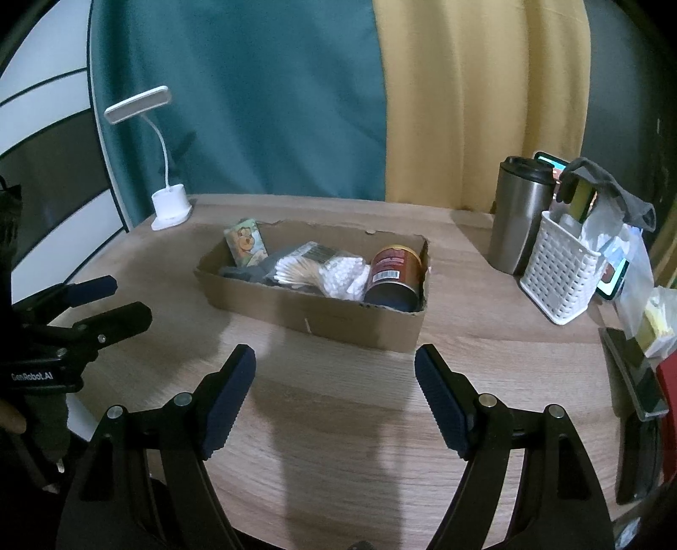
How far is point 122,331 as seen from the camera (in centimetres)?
11.0

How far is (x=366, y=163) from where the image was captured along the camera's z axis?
508 millimetres

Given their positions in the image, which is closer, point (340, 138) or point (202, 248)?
point (202, 248)

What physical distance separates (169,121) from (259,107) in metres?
0.275

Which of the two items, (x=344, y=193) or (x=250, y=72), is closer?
(x=250, y=72)

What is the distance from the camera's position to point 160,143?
0.533 m

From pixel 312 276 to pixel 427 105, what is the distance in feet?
1.260

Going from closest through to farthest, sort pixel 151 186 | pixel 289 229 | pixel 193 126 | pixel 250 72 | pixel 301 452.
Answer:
pixel 301 452 < pixel 289 229 < pixel 250 72 < pixel 193 126 < pixel 151 186

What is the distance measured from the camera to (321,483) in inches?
6.22

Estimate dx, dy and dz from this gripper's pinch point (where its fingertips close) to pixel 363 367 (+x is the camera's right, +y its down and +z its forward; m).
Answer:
(0.026, 0.053, 0.117)

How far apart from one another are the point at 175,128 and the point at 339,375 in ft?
2.249

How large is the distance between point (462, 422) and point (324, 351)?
8.22 inches

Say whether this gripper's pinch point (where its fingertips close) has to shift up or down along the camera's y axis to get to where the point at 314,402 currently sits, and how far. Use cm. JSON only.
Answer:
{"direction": "down", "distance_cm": 7.9}

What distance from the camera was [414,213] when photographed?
504mm

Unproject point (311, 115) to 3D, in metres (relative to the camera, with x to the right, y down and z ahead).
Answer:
(-0.050, -0.324, 0.450)

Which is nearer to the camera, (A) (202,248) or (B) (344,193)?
(A) (202,248)

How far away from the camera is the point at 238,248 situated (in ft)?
1.050

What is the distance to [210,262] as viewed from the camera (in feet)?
0.992

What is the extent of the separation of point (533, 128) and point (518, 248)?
0.307 metres

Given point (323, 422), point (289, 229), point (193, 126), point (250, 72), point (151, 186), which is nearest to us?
point (323, 422)

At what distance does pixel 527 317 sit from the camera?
27.0cm

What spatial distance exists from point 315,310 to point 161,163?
2.240 feet

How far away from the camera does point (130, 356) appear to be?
249 mm

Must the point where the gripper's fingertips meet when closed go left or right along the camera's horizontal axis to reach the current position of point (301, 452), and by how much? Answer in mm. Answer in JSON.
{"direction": "left", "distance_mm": 30}

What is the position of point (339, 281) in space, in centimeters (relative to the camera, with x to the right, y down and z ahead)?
(0.4, 0.4, 25.4)

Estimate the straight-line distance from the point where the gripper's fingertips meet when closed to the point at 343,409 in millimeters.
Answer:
117

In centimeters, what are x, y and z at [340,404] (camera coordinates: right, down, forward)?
(0.4, 11.6, 21.7)
